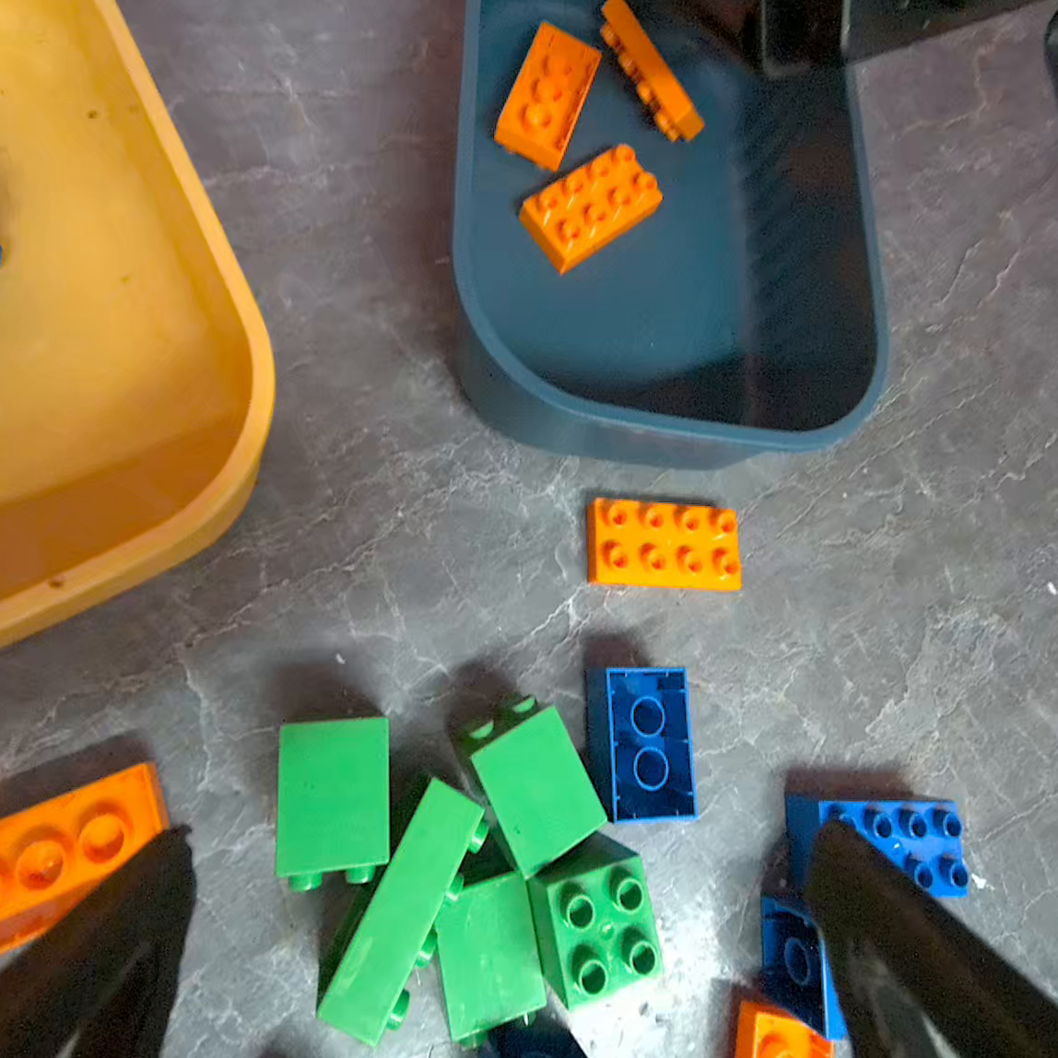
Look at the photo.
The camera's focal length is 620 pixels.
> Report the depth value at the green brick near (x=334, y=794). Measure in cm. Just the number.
18.2
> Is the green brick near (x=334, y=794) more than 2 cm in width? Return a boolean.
True
